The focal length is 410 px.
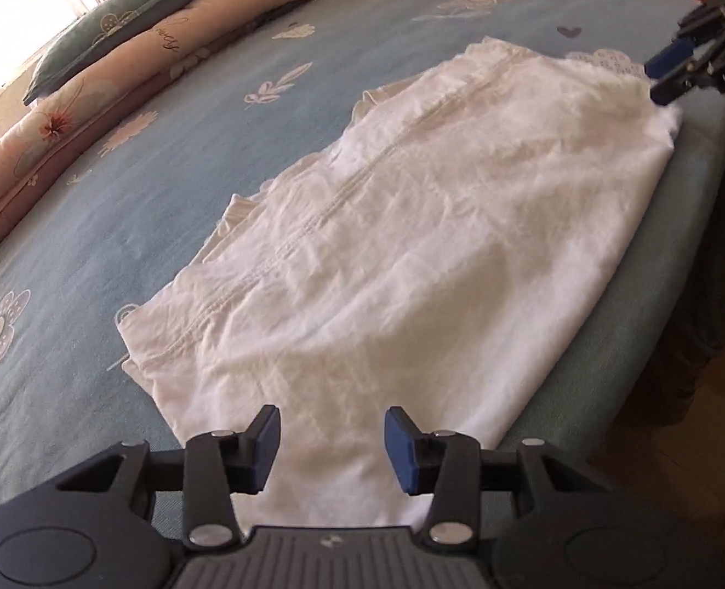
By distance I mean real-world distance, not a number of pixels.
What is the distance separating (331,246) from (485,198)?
112mm

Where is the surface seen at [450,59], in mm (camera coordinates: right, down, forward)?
(107, -277, 417)

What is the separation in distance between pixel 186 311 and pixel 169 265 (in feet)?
0.245

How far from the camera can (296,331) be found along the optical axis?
0.809 ft

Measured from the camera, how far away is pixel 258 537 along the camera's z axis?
0.058 metres

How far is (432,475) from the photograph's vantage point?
10.1 centimetres

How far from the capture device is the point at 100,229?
17.19 inches

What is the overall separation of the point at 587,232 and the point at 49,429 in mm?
440

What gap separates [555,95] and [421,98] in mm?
132

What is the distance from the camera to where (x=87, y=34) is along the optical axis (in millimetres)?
706

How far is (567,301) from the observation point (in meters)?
0.207

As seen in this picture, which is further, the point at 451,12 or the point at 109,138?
the point at 109,138

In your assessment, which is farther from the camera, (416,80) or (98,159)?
(98,159)

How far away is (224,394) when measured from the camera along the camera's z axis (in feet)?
0.757

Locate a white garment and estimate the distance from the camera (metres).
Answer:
[390, 234], 0.274 metres

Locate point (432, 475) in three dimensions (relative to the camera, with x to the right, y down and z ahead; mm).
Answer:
(19, 48, 101)

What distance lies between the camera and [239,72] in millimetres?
641

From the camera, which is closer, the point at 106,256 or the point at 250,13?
the point at 106,256
